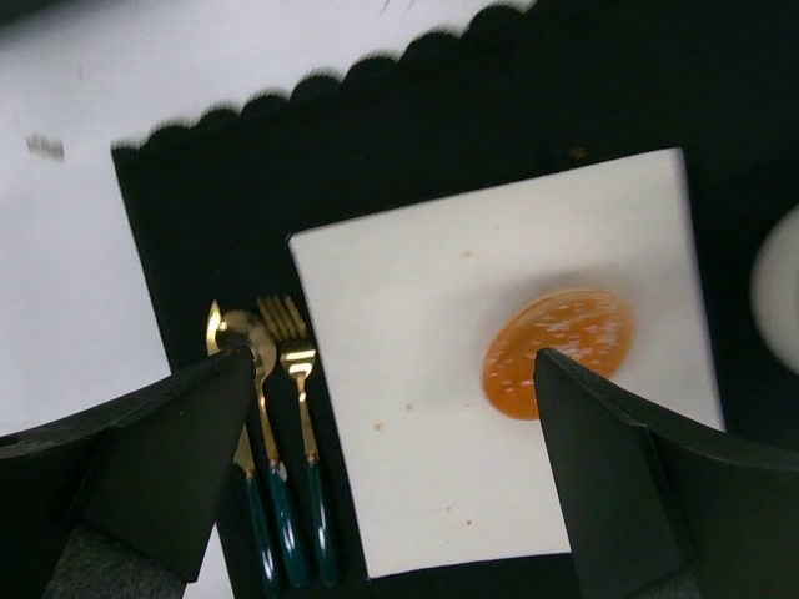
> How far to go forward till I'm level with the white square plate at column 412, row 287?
0.104 m.
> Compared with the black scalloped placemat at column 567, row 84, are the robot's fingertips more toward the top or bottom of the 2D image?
Bottom.
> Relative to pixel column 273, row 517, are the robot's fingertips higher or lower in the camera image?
Higher.
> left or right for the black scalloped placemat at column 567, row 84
Right.
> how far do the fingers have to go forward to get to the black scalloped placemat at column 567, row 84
0.180 m.
